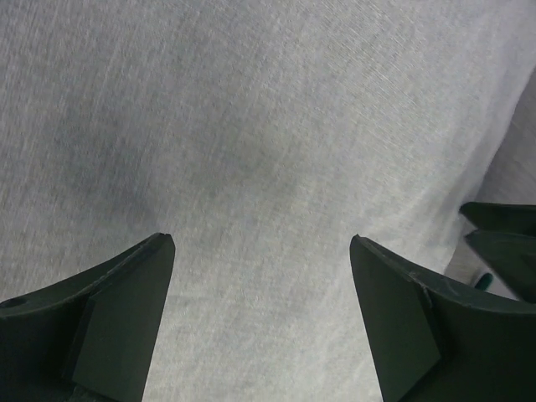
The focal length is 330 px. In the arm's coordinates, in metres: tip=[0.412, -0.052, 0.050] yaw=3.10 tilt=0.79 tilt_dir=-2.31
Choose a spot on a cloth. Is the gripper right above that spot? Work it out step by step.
Cloth: pixel (261, 131)
Spot straight below the gripper: (225, 219)
Offset right in the picture ≈ 0.022 m
Offset up in the picture ≈ 0.046 m
Picture right, in the arm's axes = (cos(yaw), sin(yaw)) = (cos(3.10), sin(3.10)) = (-0.999, 0.042)
Picture up, in the arm's axes = (-sin(yaw), cos(yaw)) = (-0.042, -0.999)
Move = offset right × picture right + offset up × picture up = 0.022 × (-0.999, 0.042) + 0.046 × (-0.042, -0.999) = (-0.024, -0.045) m
New position = tip + move = (0.412, -0.052) + (-0.024, -0.045) = (0.388, -0.097) m
Length of the move = √((-0.024)² + (-0.045)²) = 0.051 m
Lined up (within 0.02 m)? 0.051 ≥ 0.02, so no
